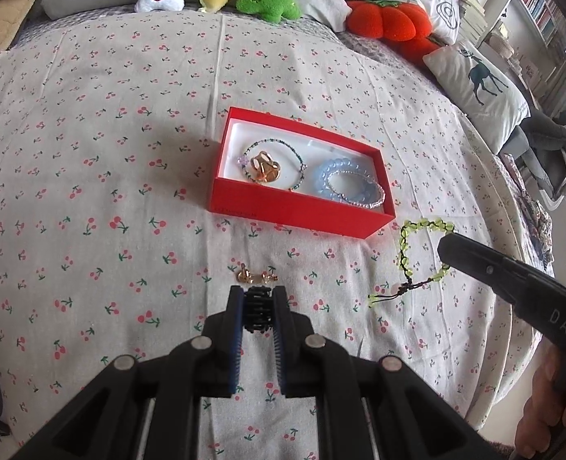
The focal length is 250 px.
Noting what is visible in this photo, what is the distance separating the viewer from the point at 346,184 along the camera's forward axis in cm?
26.0

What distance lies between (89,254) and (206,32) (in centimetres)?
37.8

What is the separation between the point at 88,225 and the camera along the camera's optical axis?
6.90 inches

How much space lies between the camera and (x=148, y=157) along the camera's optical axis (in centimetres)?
22.4

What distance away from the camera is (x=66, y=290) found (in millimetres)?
149

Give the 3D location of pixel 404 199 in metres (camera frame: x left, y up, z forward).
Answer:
(-0.178, 0.044, 0.335)

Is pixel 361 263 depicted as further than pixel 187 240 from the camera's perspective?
Yes

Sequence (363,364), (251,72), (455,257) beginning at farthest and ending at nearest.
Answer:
(251,72), (455,257), (363,364)

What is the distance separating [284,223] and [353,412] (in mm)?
210

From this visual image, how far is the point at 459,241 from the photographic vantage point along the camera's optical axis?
12.3 centimetres

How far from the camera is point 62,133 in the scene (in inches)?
7.79

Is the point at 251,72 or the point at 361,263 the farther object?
the point at 251,72

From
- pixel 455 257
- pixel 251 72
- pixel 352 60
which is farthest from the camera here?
pixel 352 60

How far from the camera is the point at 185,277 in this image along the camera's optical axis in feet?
0.639

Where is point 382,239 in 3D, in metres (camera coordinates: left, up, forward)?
(-0.120, -0.011, 0.287)

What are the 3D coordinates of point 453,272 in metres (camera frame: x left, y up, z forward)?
(-0.259, -0.062, 0.313)

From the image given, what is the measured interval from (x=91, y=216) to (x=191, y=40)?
1.037ft

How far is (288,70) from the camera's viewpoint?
34.4cm

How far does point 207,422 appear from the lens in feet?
0.482

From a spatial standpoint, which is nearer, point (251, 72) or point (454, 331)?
point (454, 331)

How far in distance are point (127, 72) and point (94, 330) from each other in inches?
13.24

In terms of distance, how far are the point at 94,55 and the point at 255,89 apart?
273 mm

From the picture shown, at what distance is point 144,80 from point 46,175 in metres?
0.187
